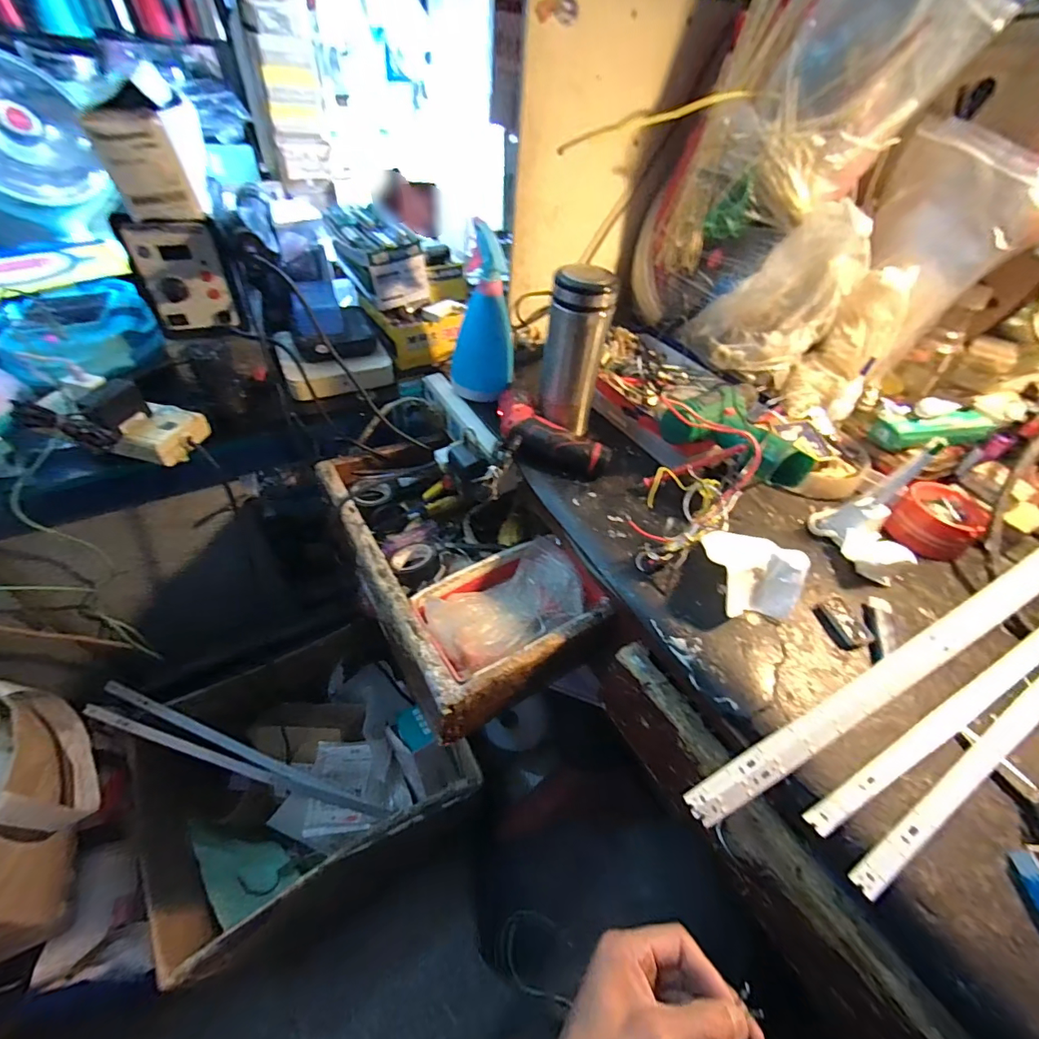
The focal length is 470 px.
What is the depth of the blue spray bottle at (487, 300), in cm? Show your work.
Opposite edges: (495, 235), (470, 401)
Physical size ≈ 21.8 cm
Size in the image = sqrt((495 - 470)^2 + (401 - 235)^2) = 168 px
Depth = focal length * physical size / size in the image = 470 * 21.8 / 168 = 61.0 cm
